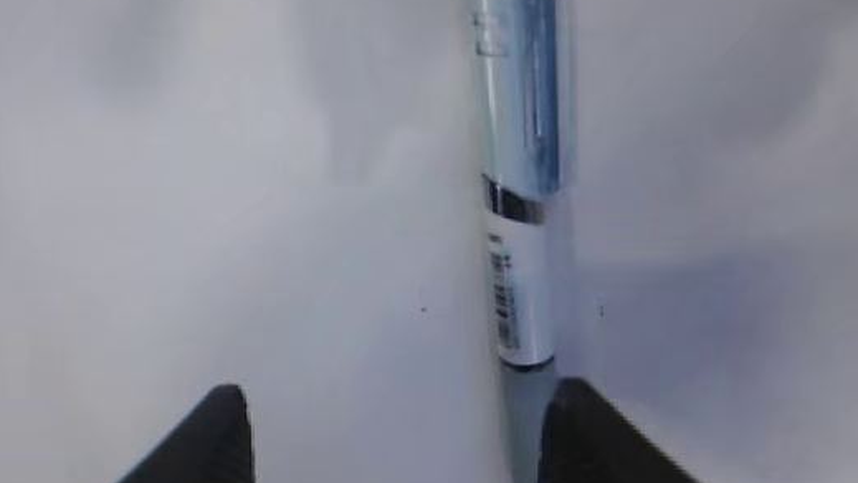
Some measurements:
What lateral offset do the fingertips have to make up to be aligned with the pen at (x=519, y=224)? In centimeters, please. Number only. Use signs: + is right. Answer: 2.6
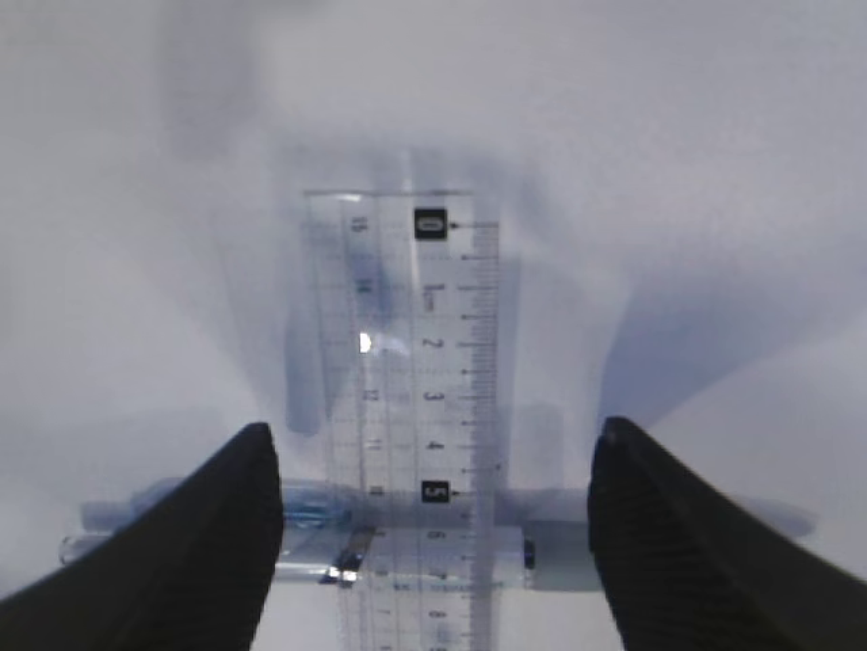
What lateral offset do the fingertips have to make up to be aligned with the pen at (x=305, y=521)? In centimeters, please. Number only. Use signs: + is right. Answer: -2.5
